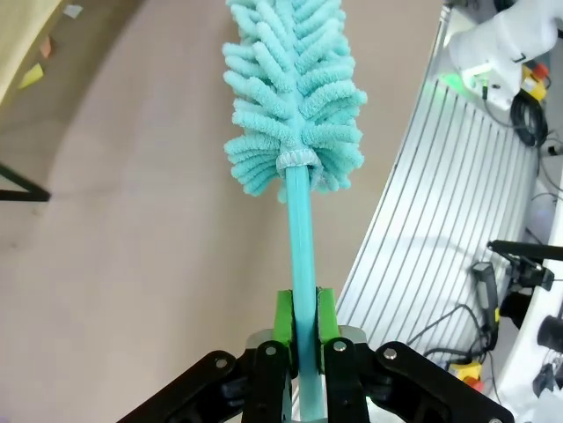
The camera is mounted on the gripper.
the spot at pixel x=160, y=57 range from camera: 34.4 cm
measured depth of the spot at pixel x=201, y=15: 35.1 cm
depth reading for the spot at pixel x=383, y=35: 40.5 cm
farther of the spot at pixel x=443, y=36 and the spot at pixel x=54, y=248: The spot at pixel x=443, y=36
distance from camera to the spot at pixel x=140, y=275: 34.9 cm
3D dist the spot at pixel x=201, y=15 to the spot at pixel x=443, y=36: 54.0 cm
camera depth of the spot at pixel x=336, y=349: 9.9 cm
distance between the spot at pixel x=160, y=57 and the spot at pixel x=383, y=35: 31.6 cm
